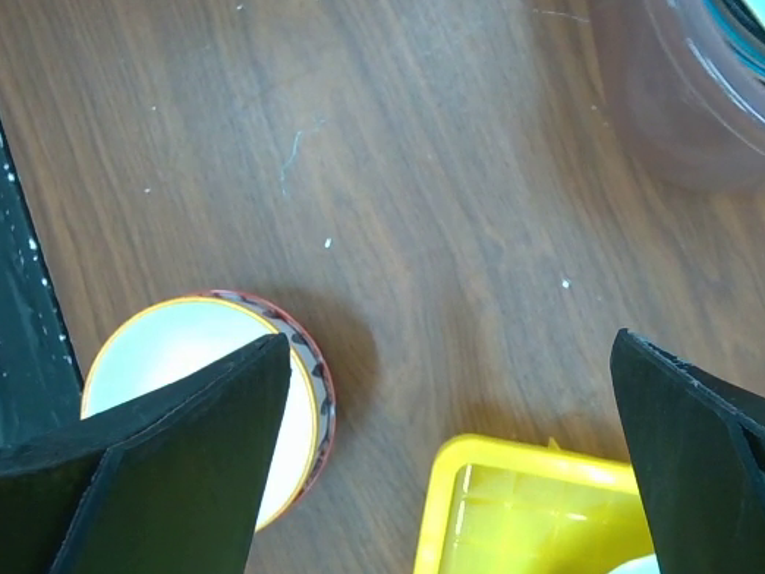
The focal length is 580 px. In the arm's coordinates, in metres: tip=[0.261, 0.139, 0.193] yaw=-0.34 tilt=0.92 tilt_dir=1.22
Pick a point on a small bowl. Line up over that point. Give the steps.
Small bowl: pixel (183, 333)
Where the gripper would land: (446, 321)
Gap right in the image ≈ -0.117 m
Gap up in the image ≈ -0.003 m
Image right, in the arm's axes = (cos(yaw), sin(yaw)) = (cos(-0.34), sin(-0.34)) = (0.943, -0.333)
Image up, in the arm's axes = (-sin(yaw), cos(yaw)) = (0.333, 0.943)
Move = gap right × image right + gap up × image up = -0.117 × (0.943, -0.333) + (-0.003) × (0.333, 0.943) = (-0.111, 0.036) m
Target = tip + move = (0.261, 0.139) + (-0.111, 0.036) = (0.150, 0.175) m
Length of the move = √((-0.111)² + 0.036²) = 0.117 m
Lined up to begin with (within 0.02 m)? 0.117 ≥ 0.02, so no
